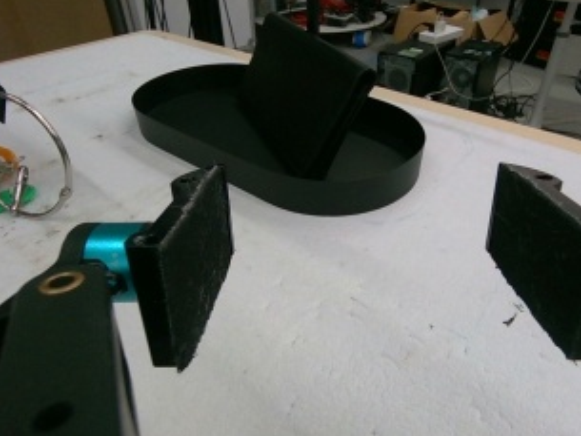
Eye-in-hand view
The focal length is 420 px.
1. Give the depth of pixel (494, 61) relative to the camera.
1657 mm
2. I'd like the distance from the camera to pixel (0, 223).
306 mm
3. which of pixel (515, 356) and pixel (463, 18) does the camera see from farther away
Pixel (463, 18)
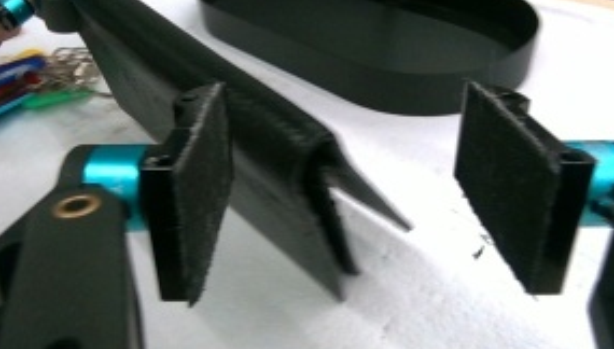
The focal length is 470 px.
4. Give the depth of pixel (365, 253) relative to the camera.
211 mm
5. I'd like the distance from the camera to pixel (391, 134).
271 mm
6. which of pixel (442, 119) and pixel (559, 298) does the camera see from farther away
Pixel (442, 119)
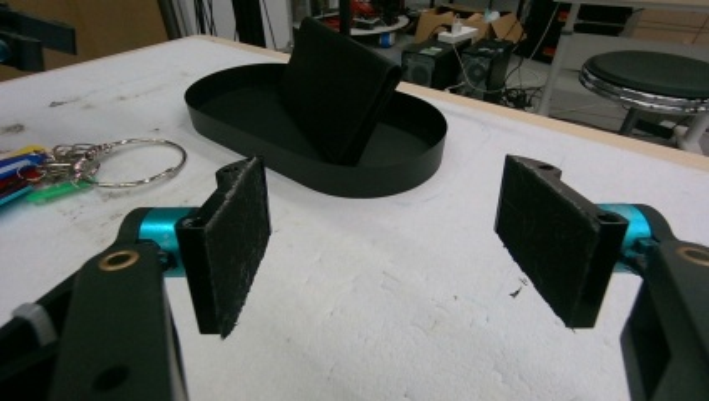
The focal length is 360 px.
7. Give the depth of pixel (173, 137) relative to the camera.
374 mm
8. I'd like the distance from the camera to pixel (388, 203).
285 mm
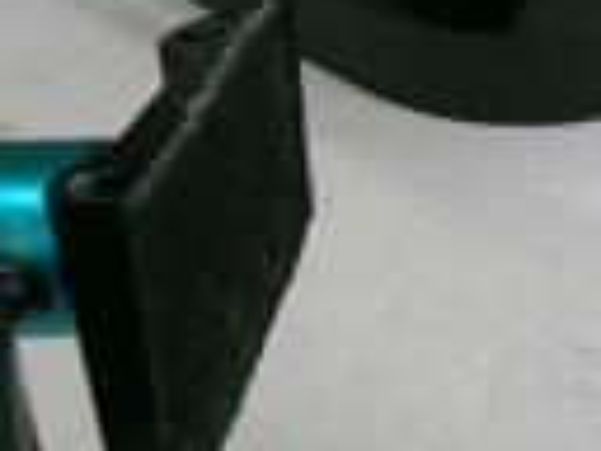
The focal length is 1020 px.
9. Give the depth of pixel (359, 119) relative to the camera.
284 mm
10. I'd like the distance from the camera to pixel (368, 312).
233 mm
